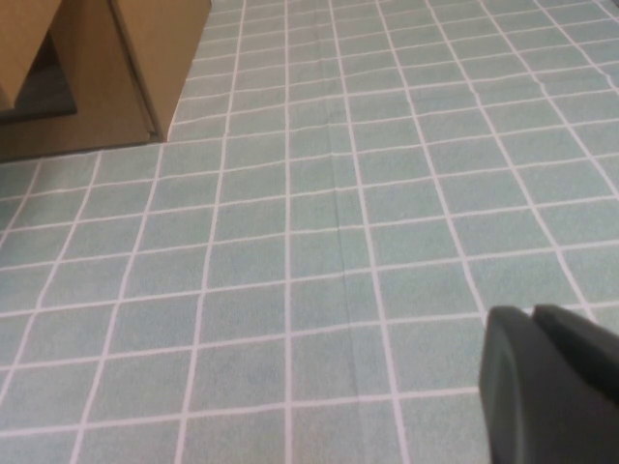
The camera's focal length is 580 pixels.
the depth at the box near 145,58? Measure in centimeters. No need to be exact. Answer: about 38 centimeters
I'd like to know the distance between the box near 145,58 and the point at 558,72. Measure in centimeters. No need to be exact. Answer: about 28 centimeters
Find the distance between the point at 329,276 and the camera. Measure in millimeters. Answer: about 290 millimeters
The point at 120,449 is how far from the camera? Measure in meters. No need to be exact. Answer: about 0.23 meters
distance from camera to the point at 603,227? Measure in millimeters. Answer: about 294 millimeters
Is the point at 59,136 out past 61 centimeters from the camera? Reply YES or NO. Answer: NO
